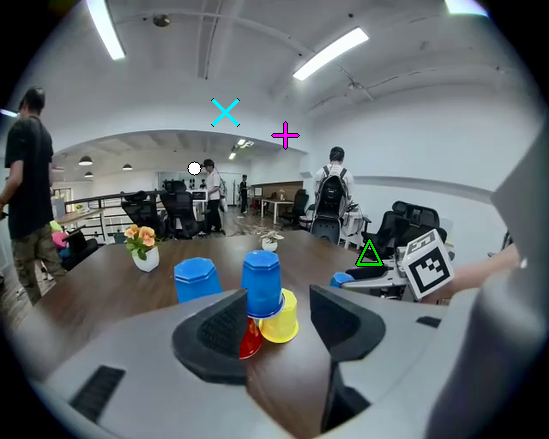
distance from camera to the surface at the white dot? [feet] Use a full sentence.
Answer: The surface at the white dot has a depth from the camera of 14.4 feet.
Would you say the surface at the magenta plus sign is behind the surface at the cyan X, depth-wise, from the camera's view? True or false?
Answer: True
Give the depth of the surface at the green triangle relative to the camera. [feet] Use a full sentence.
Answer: Looking through the camera, the surface at the green triangle is about 6.8 feet away.
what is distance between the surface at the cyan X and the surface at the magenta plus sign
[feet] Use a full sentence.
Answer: Measured in 3D, the distance from the surface at the cyan X to the surface at the magenta plus sign is 4.5 feet.
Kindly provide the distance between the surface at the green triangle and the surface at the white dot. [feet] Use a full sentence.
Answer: A straight line from the surface at the green triangle to the surface at the white dot would be 20.0 feet long.
